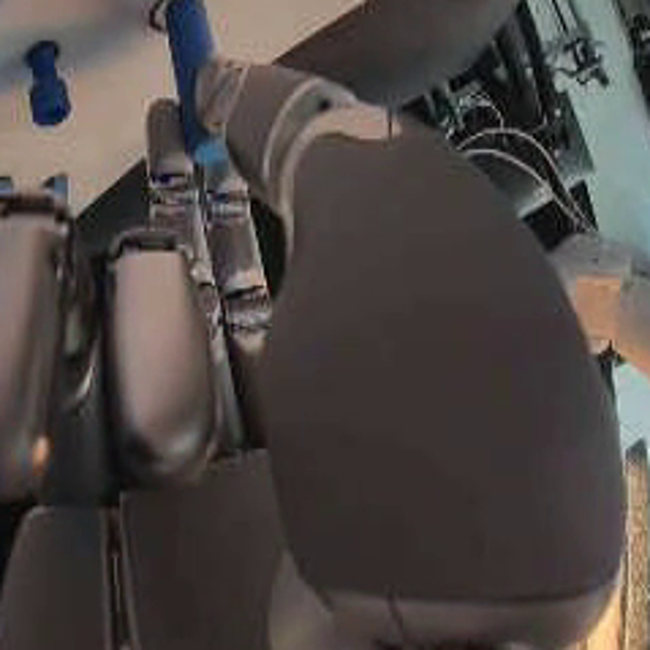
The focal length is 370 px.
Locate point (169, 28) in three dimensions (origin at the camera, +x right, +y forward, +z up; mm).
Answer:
(-54, 102, 81)

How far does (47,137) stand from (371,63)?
276 millimetres

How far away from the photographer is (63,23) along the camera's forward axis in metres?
0.08

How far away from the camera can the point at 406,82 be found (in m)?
0.43

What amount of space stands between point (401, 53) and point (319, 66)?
0.379ft

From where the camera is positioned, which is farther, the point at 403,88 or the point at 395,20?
the point at 403,88

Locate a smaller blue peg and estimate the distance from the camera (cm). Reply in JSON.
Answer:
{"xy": [47, 80], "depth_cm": 8.3}

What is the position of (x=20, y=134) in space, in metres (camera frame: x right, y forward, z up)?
(-0.131, 0.113, 0.058)

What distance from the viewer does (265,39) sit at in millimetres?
168

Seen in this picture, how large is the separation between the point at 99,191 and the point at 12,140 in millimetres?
118

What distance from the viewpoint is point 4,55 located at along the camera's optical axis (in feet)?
0.24

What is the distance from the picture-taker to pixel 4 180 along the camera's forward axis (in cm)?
12.9

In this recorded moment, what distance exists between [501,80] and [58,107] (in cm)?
61.7

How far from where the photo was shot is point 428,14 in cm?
25.1

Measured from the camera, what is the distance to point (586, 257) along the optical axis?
0.41 meters

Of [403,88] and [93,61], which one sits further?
[403,88]

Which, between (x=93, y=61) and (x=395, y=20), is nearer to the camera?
(x=93, y=61)

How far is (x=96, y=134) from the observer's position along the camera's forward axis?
157 mm
